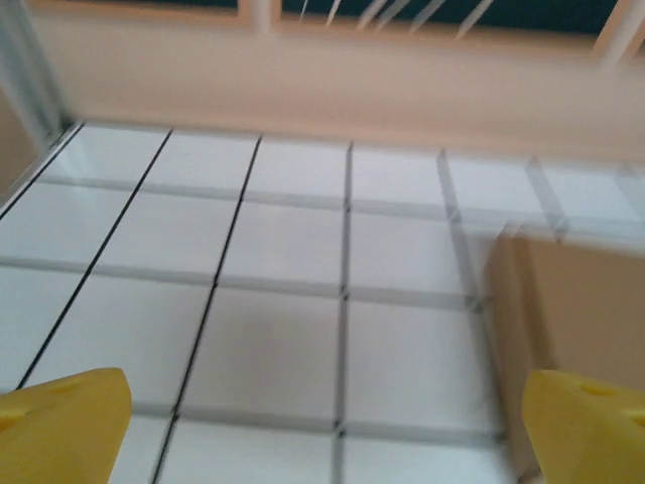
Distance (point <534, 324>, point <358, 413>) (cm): 12.1
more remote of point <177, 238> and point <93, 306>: point <177, 238>
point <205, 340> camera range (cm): 27.5
